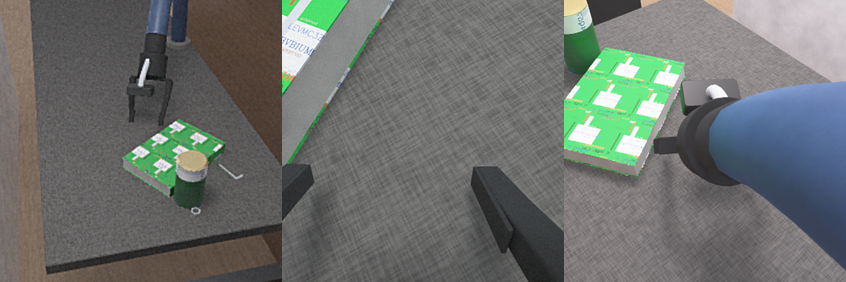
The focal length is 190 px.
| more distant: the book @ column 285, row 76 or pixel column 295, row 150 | pixel column 295, row 150 |
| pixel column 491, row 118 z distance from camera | 110 mm |
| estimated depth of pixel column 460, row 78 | 118 mm |
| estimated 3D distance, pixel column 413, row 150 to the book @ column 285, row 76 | 74 mm |
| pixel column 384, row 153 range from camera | 107 mm |
